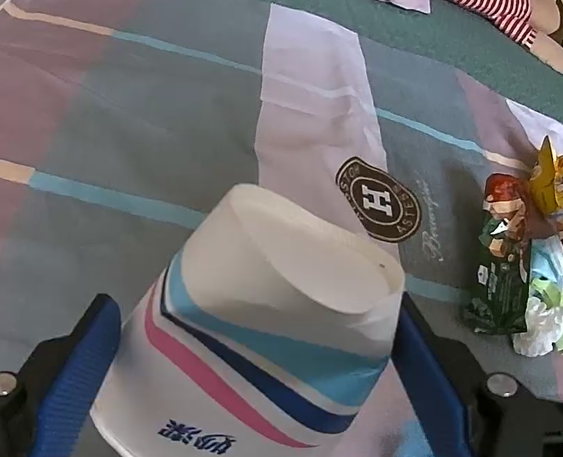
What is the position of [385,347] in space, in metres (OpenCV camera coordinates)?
(0.027, 0.031, 0.104)

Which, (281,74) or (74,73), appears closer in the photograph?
(74,73)

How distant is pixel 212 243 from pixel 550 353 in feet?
1.109

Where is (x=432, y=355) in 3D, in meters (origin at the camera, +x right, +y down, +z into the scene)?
(0.035, 0.029, 0.091)

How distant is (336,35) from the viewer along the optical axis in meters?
0.514

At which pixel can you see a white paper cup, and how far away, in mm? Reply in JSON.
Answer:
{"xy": [268, 354], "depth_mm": 97}

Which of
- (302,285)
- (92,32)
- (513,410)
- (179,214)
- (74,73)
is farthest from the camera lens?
(92,32)

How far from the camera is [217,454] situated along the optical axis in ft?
0.356

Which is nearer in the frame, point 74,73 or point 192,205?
point 192,205

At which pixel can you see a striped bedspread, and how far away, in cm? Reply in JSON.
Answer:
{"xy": [129, 133], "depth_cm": 29.5}

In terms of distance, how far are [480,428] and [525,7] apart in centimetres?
120.7

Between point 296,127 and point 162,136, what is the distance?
0.386ft

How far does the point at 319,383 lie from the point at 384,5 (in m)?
0.761

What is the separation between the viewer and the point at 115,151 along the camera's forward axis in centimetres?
27.9

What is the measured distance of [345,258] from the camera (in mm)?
109

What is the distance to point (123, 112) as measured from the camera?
0.996 feet

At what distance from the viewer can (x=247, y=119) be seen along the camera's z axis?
345mm

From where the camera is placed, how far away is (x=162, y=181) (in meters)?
0.279

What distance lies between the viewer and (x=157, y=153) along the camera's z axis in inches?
11.46
